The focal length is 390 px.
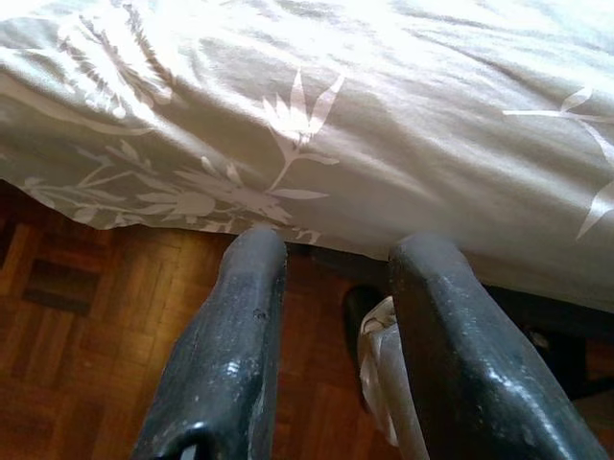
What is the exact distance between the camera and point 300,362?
681 mm

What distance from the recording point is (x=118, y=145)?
28.1 cm

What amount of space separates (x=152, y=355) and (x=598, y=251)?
26.75 inches

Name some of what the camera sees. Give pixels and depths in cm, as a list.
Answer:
- wooden floor [86, 316]: 71.6 cm

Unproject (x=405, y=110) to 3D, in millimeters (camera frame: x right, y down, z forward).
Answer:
(58, -72, 239)

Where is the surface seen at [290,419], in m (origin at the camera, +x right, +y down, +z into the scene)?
(-0.033, 0.326, 0.673)

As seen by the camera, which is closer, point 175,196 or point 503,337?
point 503,337

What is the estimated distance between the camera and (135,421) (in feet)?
2.255

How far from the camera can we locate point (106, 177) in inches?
13.29

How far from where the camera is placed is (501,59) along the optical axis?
0.236 m

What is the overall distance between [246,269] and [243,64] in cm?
20.6

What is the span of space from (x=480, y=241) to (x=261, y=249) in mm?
226

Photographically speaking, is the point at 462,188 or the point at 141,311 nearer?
the point at 462,188

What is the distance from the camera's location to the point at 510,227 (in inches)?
10.05

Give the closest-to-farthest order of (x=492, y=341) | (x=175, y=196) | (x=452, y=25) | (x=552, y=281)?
(x=492, y=341) < (x=452, y=25) < (x=552, y=281) < (x=175, y=196)

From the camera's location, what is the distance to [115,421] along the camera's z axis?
690 mm

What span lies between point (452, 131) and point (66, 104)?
25.4cm

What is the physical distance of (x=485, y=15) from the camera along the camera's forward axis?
24.1cm
